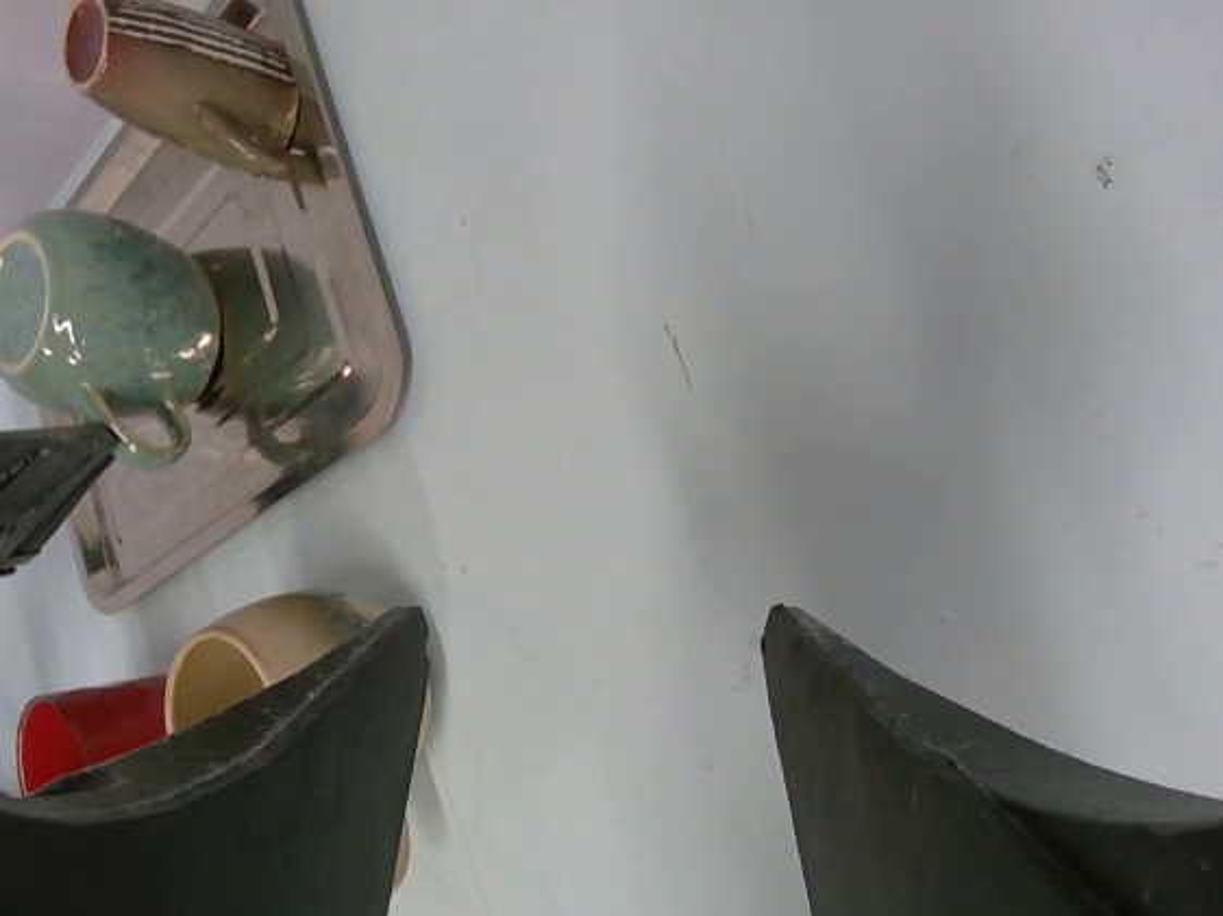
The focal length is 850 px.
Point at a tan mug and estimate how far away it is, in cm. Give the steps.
Position in the image: (275, 636)
Edge pixels: (165, 697), (345, 596)
Size in pixels = √((345 − 165)² + (697 − 596)²) = 206 px
Physical size ≈ 8.9 cm
Distance = focal length × physical size / size in pixels = 850 × 8.9 / 206 = 36.7 cm
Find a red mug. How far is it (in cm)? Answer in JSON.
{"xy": [72, 729], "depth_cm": 43.6}
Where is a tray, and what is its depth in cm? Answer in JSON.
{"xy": [299, 238], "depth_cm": 43.0}
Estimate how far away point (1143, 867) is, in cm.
4.6
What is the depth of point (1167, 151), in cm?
22.1
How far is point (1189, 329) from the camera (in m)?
0.221
